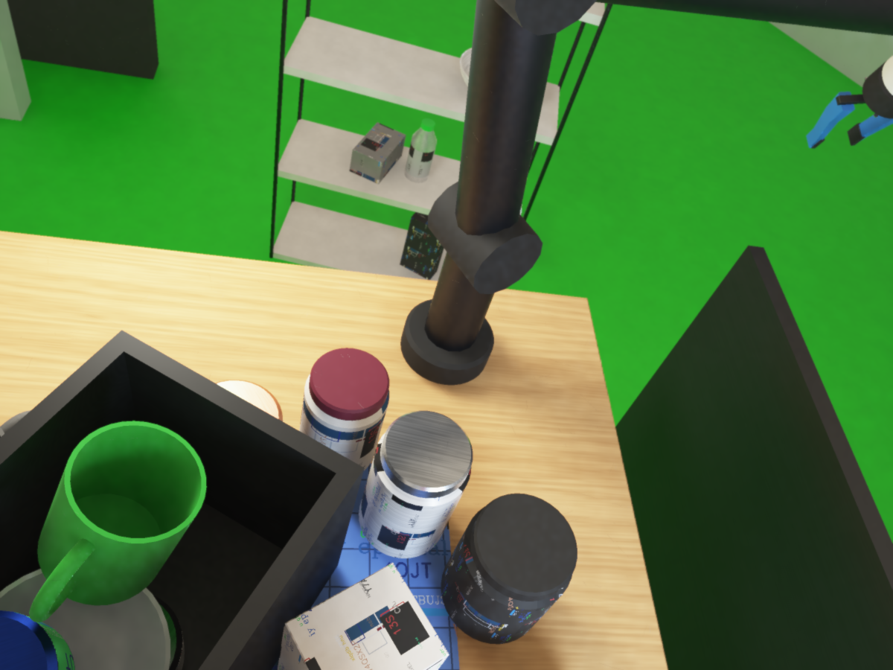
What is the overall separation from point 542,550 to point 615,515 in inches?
7.31

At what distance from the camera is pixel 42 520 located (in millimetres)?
534

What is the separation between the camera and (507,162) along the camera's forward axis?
568 millimetres

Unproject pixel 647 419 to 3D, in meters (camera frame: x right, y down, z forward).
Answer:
(0.284, 0.119, 1.064)

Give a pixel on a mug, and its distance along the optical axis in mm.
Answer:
(122, 501), 530 mm

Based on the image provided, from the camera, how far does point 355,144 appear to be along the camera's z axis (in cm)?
180.1

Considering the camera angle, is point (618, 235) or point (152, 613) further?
point (618, 235)

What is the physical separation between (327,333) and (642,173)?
1927 mm

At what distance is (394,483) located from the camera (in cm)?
56.7

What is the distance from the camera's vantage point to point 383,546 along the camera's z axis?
63.7cm

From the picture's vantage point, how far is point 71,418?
50.4 cm

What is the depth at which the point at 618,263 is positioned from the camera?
216.9 cm

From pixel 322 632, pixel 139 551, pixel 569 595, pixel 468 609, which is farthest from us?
pixel 569 595

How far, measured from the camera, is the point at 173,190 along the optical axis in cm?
196.8

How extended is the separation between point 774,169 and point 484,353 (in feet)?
7.491

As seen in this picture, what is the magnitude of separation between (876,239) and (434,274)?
1.590 metres

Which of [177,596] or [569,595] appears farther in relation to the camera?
[569,595]

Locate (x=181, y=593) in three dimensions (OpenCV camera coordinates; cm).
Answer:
(-20.9, 20.3, 59.2)
